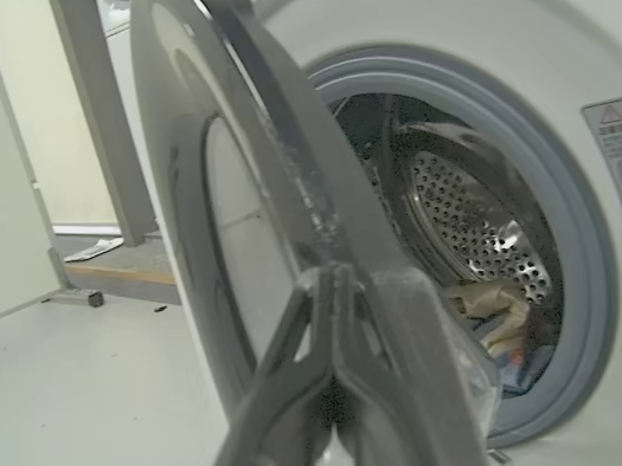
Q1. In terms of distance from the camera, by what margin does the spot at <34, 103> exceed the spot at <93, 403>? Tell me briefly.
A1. It's 0.74 meters farther away.

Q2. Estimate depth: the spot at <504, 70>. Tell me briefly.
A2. Looks like 0.35 meters.

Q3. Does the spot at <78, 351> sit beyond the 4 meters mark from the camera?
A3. no

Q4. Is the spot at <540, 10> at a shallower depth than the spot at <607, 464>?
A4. yes

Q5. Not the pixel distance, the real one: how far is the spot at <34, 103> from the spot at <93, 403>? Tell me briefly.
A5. My estimate is 1.27 meters.

